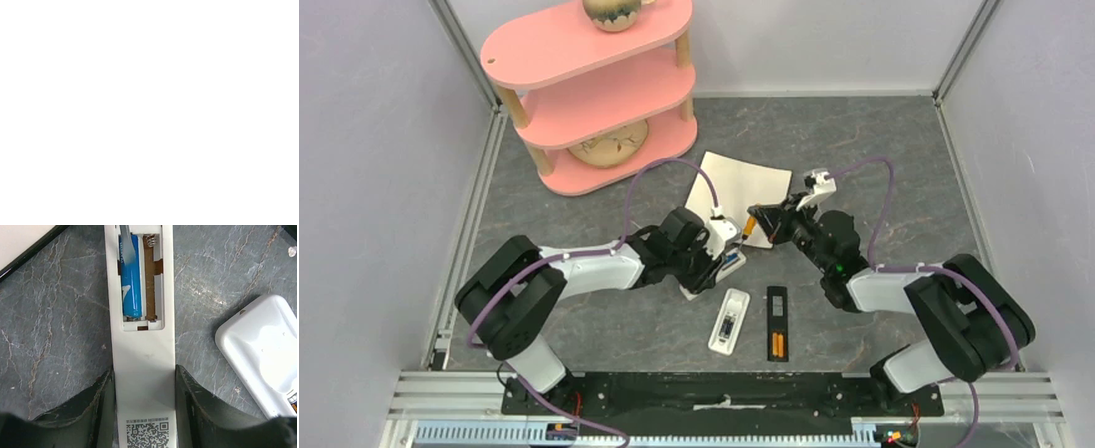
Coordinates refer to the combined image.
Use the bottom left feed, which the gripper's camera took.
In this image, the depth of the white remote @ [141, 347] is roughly 13.0 cm.
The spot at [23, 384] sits 14.7 cm from the camera.
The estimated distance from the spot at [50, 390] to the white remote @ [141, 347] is 6.8 cm.
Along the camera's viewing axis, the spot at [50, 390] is 15.0 cm out.
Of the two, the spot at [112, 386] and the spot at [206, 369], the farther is the spot at [206, 369].
